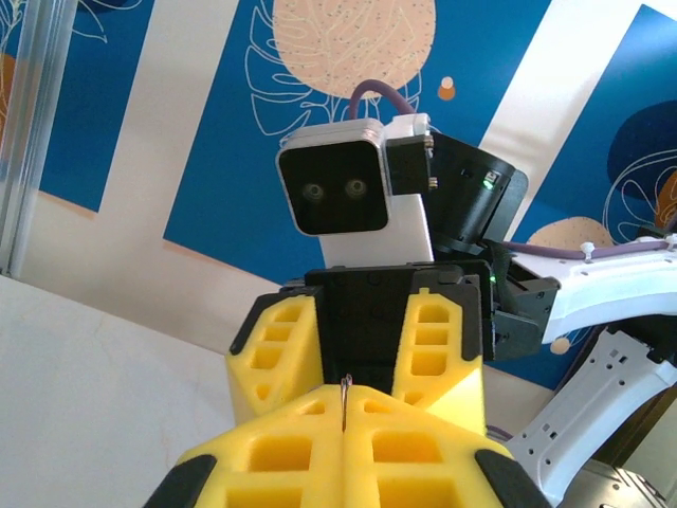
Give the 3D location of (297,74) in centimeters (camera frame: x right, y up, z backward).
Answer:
(-6.2, 27.0, -62.7)

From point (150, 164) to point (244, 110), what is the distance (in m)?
0.18

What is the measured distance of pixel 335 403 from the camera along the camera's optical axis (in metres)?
0.08

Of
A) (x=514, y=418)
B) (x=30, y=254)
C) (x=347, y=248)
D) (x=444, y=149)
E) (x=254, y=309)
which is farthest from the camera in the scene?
(x=514, y=418)

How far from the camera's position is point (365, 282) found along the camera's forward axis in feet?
0.59

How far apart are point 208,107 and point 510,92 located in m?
0.47

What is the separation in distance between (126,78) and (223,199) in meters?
0.23

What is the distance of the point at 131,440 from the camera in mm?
472

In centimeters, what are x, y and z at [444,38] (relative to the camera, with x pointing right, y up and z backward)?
(15.7, 31.9, -61.5)

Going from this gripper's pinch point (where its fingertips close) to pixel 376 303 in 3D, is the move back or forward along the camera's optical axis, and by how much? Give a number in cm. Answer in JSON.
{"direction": "forward", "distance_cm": 8.8}

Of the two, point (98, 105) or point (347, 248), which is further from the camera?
point (98, 105)

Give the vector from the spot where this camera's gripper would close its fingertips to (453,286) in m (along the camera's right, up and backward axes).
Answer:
(0.042, 0.022, -0.065)

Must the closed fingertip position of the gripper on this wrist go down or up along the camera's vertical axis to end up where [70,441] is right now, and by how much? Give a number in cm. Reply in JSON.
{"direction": "down", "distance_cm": 16.7}

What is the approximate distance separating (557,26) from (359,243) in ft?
2.04

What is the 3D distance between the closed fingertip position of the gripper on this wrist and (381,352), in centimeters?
9.6

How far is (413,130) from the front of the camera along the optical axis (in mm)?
163

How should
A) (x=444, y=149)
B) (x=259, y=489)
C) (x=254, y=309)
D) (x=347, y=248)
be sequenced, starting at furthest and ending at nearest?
1. (x=444, y=149)
2. (x=347, y=248)
3. (x=254, y=309)
4. (x=259, y=489)

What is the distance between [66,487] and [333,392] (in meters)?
0.45

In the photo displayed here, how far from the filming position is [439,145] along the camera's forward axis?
235 millimetres

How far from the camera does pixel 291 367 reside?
0.442ft

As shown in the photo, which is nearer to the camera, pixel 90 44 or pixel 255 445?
pixel 255 445

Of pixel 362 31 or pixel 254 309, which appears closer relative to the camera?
pixel 254 309

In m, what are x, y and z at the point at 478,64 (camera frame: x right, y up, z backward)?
(0.211, 0.286, -0.625)

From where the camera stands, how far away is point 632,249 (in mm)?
360

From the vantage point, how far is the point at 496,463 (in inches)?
2.38

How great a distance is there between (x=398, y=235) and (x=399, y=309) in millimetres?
32

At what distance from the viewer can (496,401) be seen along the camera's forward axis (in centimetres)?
79.6
